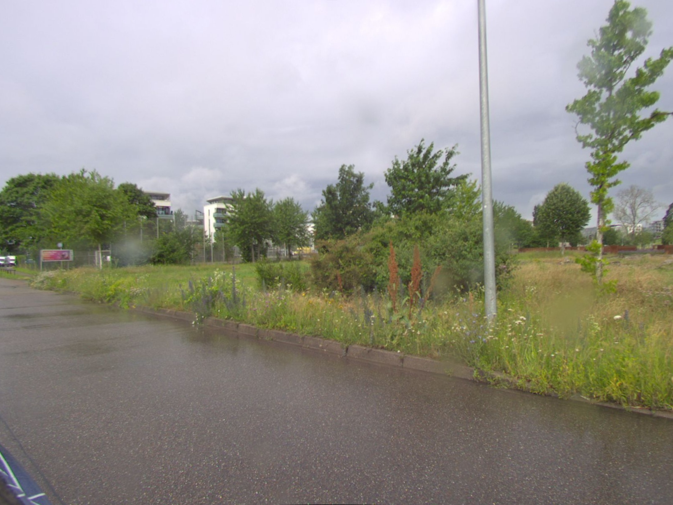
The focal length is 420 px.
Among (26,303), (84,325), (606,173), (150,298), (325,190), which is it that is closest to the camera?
(606,173)

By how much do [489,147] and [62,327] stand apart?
31.0ft

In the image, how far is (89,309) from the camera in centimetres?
1540

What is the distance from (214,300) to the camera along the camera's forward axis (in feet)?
32.2

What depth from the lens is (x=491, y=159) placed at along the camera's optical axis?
242 inches

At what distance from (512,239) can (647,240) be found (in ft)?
268

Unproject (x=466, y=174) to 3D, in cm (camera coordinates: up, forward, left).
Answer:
(277, 1537, -477)

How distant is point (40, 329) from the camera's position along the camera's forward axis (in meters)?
8.97

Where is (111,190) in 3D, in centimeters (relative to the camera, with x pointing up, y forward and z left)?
(574, 3949, 2126)

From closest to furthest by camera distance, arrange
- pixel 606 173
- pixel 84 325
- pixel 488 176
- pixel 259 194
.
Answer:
pixel 488 176 < pixel 606 173 < pixel 84 325 < pixel 259 194

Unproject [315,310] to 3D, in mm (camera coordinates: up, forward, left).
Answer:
(-1073, 7941, 403)

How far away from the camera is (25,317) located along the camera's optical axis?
11.0m

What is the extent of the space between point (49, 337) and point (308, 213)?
5935 cm

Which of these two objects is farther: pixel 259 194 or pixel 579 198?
pixel 259 194

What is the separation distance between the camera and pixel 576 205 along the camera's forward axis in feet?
140

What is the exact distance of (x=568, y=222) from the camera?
42.8 metres

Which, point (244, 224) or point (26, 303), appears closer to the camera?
point (26, 303)

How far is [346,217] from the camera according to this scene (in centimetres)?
3959

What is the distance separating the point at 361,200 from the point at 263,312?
31565 millimetres

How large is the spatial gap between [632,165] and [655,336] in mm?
3394

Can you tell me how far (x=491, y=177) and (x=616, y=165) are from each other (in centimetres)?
281

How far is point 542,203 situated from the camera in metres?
45.1

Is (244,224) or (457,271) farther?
(244,224)
